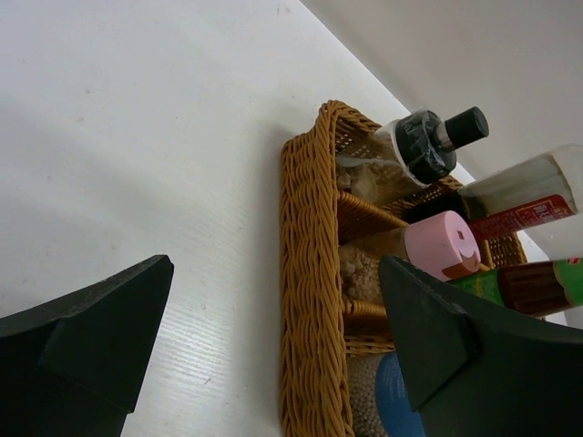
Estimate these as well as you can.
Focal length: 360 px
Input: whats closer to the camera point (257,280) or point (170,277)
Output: point (170,277)
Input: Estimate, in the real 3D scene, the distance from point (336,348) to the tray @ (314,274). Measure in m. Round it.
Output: 0.05
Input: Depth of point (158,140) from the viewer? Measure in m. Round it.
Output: 0.26
